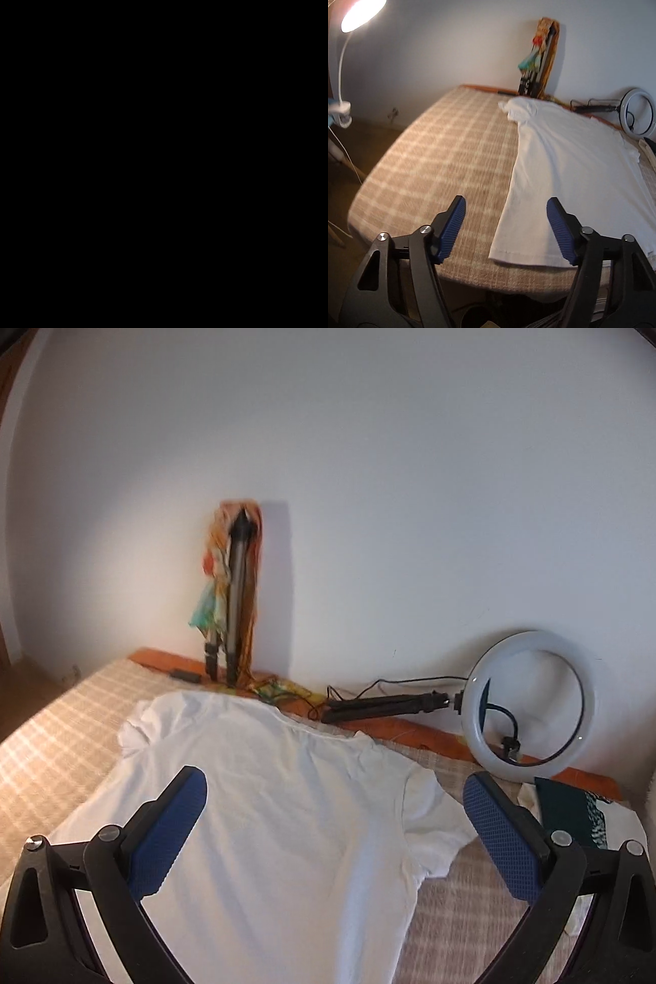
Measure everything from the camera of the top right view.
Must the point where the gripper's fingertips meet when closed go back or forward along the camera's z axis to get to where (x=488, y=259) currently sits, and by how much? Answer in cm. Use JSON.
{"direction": "forward", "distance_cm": 3.5}

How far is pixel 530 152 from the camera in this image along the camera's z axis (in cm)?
30.7

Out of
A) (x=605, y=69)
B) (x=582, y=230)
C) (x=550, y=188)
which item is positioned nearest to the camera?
(x=582, y=230)

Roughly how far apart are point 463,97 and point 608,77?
1.977ft

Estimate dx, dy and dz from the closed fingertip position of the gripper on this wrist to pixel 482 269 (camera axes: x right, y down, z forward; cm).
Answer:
(-2.5, 9.3, 2.5)

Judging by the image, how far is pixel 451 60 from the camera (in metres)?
0.519

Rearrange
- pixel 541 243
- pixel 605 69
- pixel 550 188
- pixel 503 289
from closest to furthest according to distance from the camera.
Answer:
pixel 503 289 < pixel 541 243 < pixel 550 188 < pixel 605 69

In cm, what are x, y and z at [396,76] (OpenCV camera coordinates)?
(-47.6, -42.1, 56.5)

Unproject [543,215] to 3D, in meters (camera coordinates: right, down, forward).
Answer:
(0.076, 0.078, 0.216)

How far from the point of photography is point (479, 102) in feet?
1.479

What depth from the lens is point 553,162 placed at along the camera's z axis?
0.944 ft

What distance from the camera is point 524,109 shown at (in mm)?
433

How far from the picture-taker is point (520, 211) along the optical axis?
0.713 ft

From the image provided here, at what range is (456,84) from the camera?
59.5 cm

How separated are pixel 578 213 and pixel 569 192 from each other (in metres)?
0.042

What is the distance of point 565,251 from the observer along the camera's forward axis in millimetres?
67

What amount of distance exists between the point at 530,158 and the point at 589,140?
0.223 m

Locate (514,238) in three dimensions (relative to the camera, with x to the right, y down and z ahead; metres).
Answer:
(0.028, 0.099, 0.189)

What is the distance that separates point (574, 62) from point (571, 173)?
1.605 feet

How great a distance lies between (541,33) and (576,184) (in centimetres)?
48.9

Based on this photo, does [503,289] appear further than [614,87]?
No

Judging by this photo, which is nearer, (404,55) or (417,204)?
(417,204)

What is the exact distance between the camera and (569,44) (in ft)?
1.330

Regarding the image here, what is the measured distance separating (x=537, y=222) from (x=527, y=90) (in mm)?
503

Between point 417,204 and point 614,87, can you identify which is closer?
point 417,204

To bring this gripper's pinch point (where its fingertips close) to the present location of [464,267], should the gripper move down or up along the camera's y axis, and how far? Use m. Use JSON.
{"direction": "down", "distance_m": 0.091}

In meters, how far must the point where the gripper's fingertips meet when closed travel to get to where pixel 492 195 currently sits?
0.105
